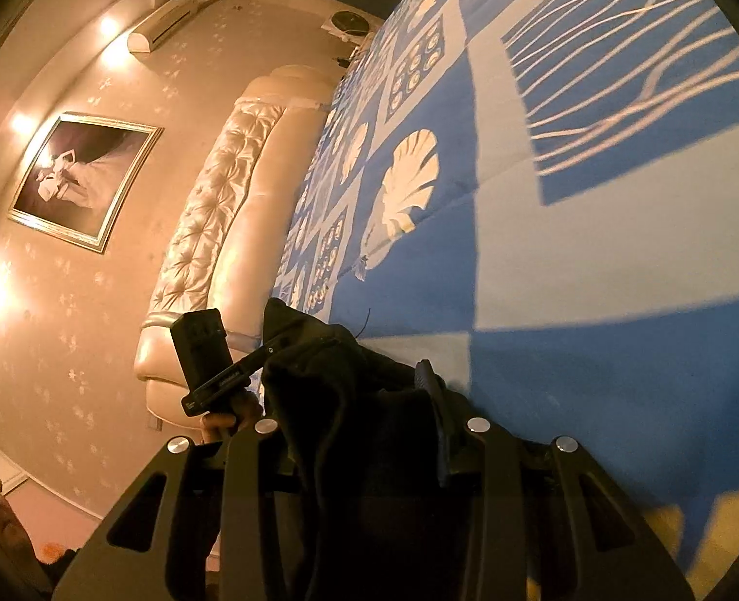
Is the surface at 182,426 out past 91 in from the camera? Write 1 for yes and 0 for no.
0
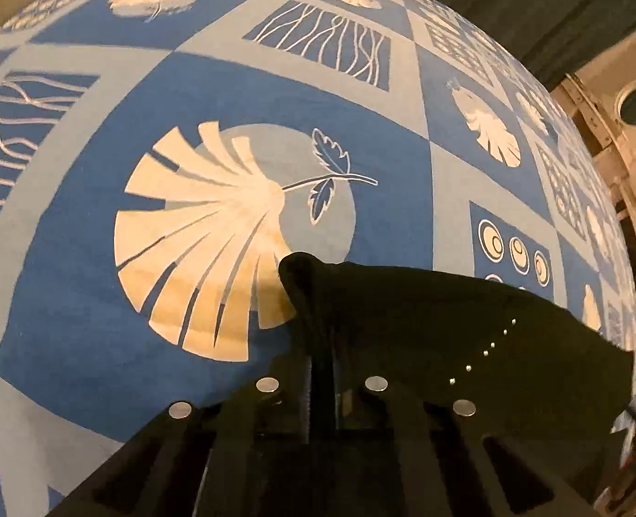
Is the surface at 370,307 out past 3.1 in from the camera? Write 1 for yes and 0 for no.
1
